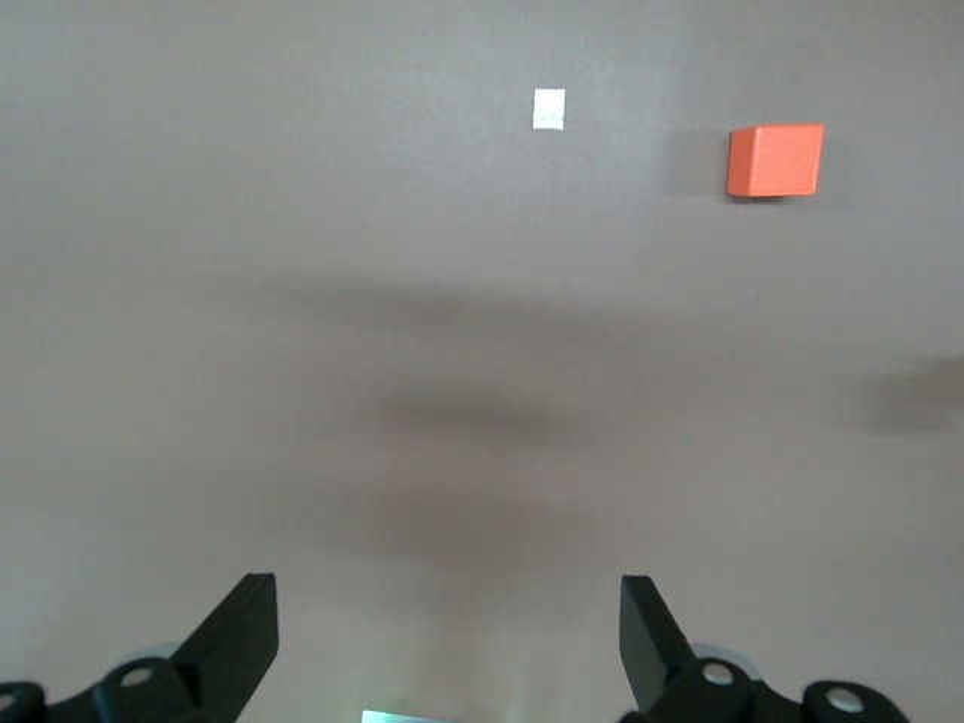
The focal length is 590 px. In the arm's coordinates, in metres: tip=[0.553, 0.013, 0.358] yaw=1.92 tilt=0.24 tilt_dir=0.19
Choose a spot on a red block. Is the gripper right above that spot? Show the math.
Red block: pixel (774, 158)
Going straight down, the gripper lands at: (489, 307)
Gap right in the picture ≈ 0.213 m
Gap up in the picture ≈ 0.119 m
Picture right, in the arm's axes = (cos(yaw), sin(yaw)) = (cos(1.92), sin(1.92)) = (-0.342, 0.940)
Picture up, in the arm's axes = (-sin(yaw), cos(yaw)) = (-0.940, -0.342)
Move = gap right * picture right + gap up * picture up = 0.213 * (-0.342, 0.940) + 0.119 * (-0.940, -0.342) = (-0.185, 0.160) m
Target = tip + move = (0.553, 0.013) + (-0.185, 0.160) = (0.368, 0.173) m
Distance to move = sqrt((-0.185)^2 + 0.160^2) = 0.245 m
Lined up (within 0.02 m)? 0.245 >= 0.02, so no
